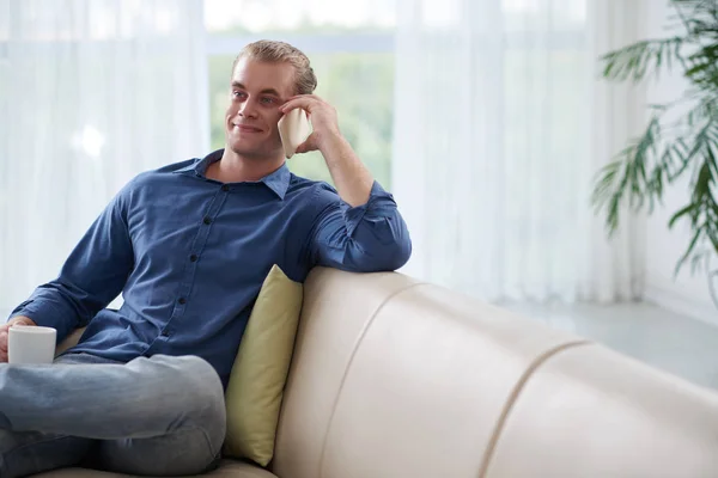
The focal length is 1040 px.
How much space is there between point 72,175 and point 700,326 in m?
2.96

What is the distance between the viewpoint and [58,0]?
4.61m

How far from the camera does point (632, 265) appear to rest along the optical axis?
5.43 metres

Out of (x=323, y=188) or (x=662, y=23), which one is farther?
(x=662, y=23)

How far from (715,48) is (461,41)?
1.79m

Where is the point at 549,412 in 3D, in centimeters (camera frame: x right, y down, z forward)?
(27, 24, 147)

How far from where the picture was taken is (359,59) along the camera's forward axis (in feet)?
17.0

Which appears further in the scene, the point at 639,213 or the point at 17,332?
the point at 639,213

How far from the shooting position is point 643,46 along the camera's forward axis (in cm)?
390

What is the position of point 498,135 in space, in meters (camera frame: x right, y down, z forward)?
(0.69, -0.51, 5.19)

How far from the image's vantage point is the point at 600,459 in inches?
53.2

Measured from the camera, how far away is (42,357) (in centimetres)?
198

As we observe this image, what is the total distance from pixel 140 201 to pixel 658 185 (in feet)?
6.74

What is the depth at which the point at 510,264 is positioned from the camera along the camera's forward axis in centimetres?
537

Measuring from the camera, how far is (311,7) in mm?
5012

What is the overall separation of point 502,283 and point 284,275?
3.24 m

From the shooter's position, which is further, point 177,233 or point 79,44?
point 79,44

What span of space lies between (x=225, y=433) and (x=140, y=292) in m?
0.45

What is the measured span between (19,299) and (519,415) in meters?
3.69

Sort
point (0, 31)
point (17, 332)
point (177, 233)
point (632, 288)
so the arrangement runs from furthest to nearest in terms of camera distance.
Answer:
point (632, 288)
point (0, 31)
point (177, 233)
point (17, 332)

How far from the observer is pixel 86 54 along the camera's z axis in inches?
184

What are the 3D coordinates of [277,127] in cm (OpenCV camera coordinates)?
(-19, -26, 242)

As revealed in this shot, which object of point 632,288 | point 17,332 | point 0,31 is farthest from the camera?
point 632,288
